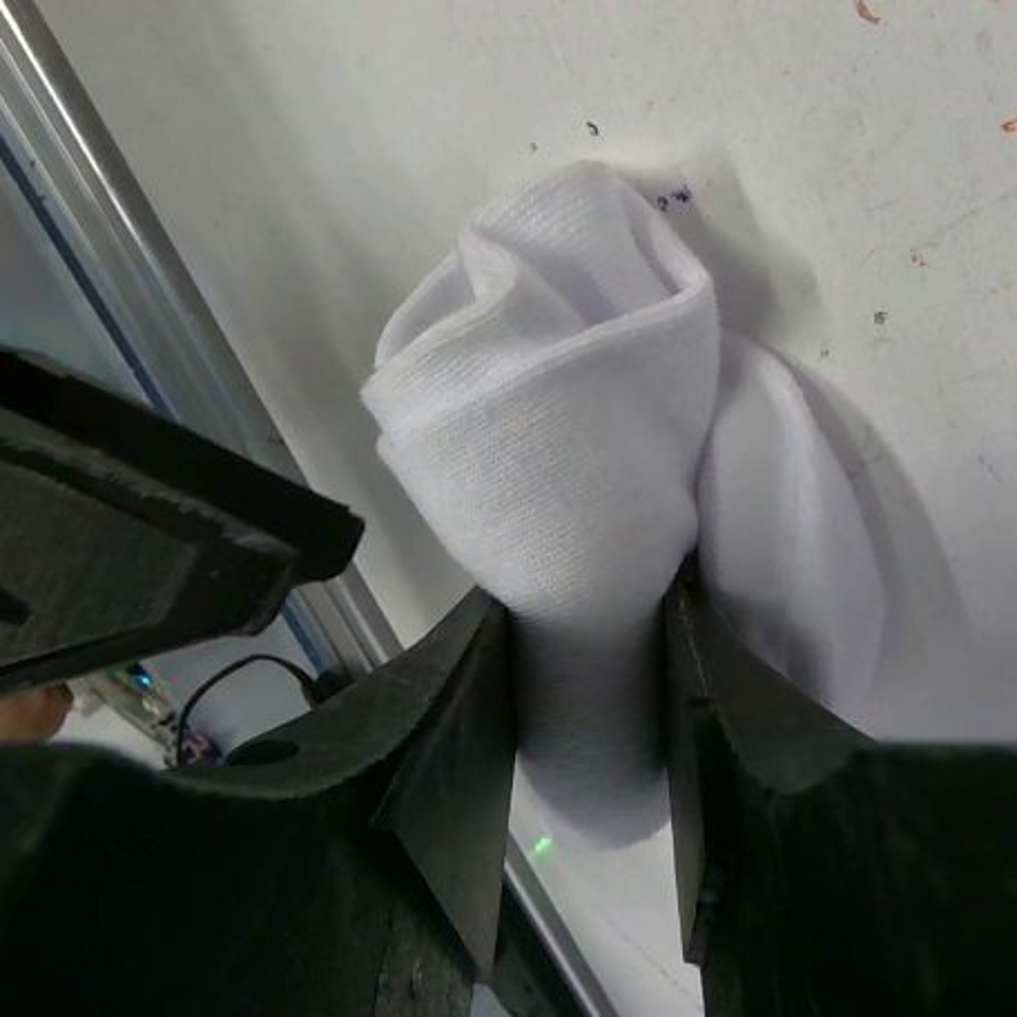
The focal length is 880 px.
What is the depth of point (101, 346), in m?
0.318
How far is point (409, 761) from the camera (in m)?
0.073
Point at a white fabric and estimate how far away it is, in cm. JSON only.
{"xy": [569, 409], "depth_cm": 11.0}
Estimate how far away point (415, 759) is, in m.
0.074
